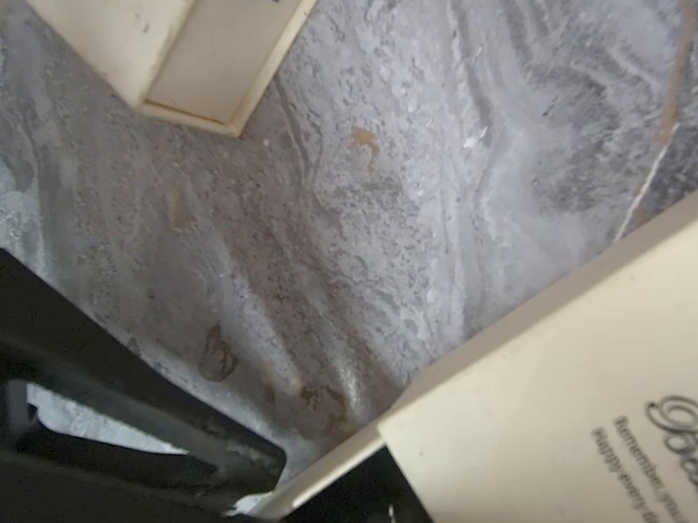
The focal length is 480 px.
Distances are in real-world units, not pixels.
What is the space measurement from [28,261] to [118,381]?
98 millimetres

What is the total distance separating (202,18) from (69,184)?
0.090 metres

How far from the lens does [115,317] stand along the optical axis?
0.537 ft

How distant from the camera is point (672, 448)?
0.224ft

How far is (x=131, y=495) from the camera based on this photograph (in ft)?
0.281

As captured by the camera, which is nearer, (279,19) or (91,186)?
(279,19)

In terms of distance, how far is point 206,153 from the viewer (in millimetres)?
145

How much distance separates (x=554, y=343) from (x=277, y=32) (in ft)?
0.329

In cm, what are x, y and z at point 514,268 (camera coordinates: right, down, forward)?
(4.0, 0.2, 11.1)

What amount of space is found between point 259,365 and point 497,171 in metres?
0.085

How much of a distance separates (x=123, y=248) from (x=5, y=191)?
55 mm

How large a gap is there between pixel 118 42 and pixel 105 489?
0.273 ft

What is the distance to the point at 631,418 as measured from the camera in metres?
0.070

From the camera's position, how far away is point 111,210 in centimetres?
16.1

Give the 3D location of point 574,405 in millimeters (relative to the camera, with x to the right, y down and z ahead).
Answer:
(37, 22, 74)

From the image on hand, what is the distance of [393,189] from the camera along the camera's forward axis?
4.83 inches

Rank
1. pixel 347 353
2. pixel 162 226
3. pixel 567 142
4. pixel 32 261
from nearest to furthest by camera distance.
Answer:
1. pixel 567 142
2. pixel 347 353
3. pixel 162 226
4. pixel 32 261

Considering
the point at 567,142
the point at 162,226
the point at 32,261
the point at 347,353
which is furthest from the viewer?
the point at 32,261

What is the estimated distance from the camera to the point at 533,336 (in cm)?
7.5

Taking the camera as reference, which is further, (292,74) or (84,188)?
(84,188)

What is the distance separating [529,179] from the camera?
10.9 cm

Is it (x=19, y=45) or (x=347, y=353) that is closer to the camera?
(x=347, y=353)

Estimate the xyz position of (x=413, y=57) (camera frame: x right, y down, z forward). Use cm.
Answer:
(1.7, -4.7, 11.8)
